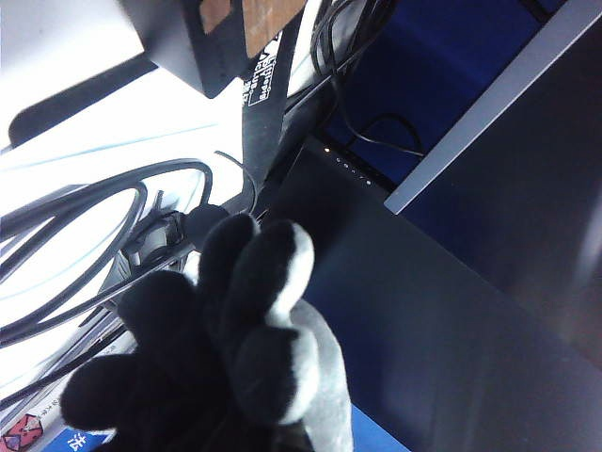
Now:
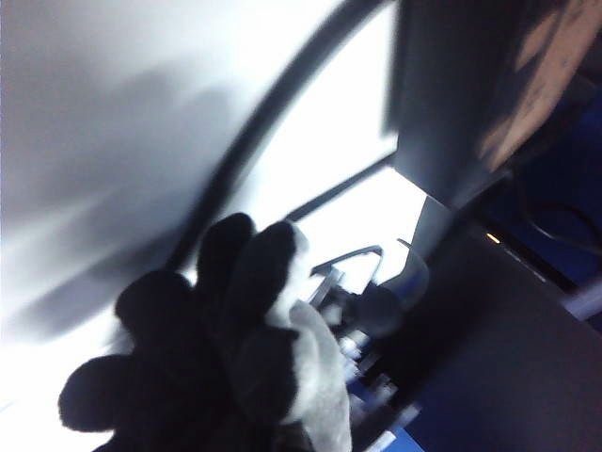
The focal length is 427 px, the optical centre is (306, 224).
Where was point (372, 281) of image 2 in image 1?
[203, 200]
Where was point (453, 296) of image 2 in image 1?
[299, 210]
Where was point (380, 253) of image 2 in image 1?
[203, 169]
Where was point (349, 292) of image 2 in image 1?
[175, 213]
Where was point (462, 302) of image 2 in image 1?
[307, 215]
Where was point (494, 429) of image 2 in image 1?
[346, 325]
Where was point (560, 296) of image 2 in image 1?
[381, 195]
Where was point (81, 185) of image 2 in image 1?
out of view
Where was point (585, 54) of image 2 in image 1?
out of view
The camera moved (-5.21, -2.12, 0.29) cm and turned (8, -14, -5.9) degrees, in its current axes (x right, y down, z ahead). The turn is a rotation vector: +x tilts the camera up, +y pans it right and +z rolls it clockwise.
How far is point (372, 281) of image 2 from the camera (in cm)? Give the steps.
Match in image 1: (203, 200)
Lens distortion: small
With the camera's turn undone = (203, 200) rotated by (-8, 14, 5.9) degrees = (309, 255)
Shift in x = 309 − 372 = -63 px
Pixels from centre = 309 − 306 = 3 px
Depth = (focal length × move right − pixels from centre × move ahead) ÷ shift = (427 × (-5.21) − 3 × 0.29) ÷ (-63) = (-2224.67 − 0.87) ÷ (-63) = -2225.54 ÷ (-63) = 35.3 cm
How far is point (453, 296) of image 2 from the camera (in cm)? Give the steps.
Match in image 1: (299, 210)
Lens distortion: small
With the camera's turn undone = (299, 210) rotated by (-8, 14, 5.9) degrees = (404, 275)
Shift in x = 404 − 453 = -49 px
Pixels from centre = 404 − 306 = 98 px
Depth = (focal length × move right − pixels from centre × move ahead) ÷ shift = (427 × (-5.21) − 98 × 0.29) ÷ (-49) = (-2224.67 − 28.42) ÷ (-49) = -2253.09 ÷ (-49) = 46.0 cm
